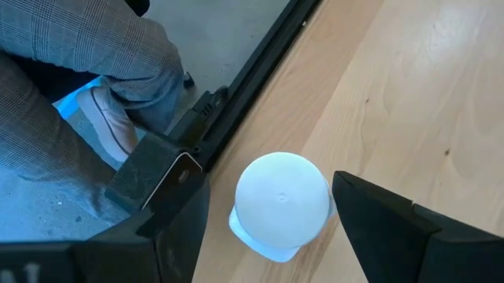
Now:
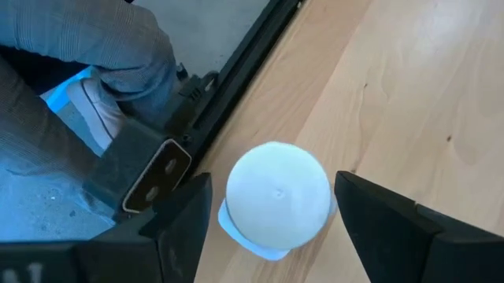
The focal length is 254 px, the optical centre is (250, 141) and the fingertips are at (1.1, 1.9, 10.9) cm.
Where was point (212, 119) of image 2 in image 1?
[221, 131]
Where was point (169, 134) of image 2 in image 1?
[184, 147]
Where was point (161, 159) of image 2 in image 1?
[176, 170]
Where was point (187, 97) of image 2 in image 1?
[200, 112]
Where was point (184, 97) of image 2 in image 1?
[197, 113]
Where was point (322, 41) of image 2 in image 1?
[327, 57]
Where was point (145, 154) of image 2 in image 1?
[162, 165]
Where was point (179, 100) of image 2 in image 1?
[192, 115]
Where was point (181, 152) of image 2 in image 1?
[193, 163]
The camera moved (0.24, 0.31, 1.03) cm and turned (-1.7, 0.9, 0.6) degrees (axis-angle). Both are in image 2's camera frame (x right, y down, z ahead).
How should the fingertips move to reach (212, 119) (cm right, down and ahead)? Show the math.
Same point in image 1: (221, 131)
Lens distortion: small
Without the rotation = (221, 131) rotated by (1.7, -0.9, -0.6) degrees = (217, 124)
Disparity in x = 217 − 212 = 5 px, too small to triangulate
Depth ≈ 18.2 cm
Right of the camera = (x − centre x) × depth / focal length = (212 − 250) × 18.2 / 254 = -2.7 cm
Down from the camera = (y − centre y) × depth / focal length = (119 − 141) × 18.2 / 254 = -1.6 cm
Offset = (right, down, depth) − fingertips = (-2.7, -1.6, 18.2) − (1.1, 1.9, 10.9) = (-3.8, -3.5, 7.3) cm
Between the fingers? no
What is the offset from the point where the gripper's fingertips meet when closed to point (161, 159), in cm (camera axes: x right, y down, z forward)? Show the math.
Same point in image 1: (176, 170)
Lens distortion: small
Without the rotation = (176, 170) rotated by (1.7, -0.9, -0.6) degrees = (172, 163)
Disparity in x = 172 − 161 = 11 px
Pixels from centre = 172 − 250 = -78 px
Depth = (focal length × move right − pixels from centre × move ahead) / disparity = (254 × 0.24 − (-78) × 1.03) / 11 = (60.96 − (-80.34)) / 11 = 141.3 / 11 = 12.8 cm
Right of the camera = (x − centre x) × depth / focal length = (161 − 250) × 12.8 / 254 = -4.5 cm
Down from the camera = (y − centre y) × depth / focal length = (159 − 141) × 12.8 / 254 = 0.9 cm
Offset = (right, down, depth) − fingertips = (-4.5, 0.9, 12.8) − (1.1, 1.9, 10.9) = (-5.6, -1.0, 1.9) cm
Between the fingers? no
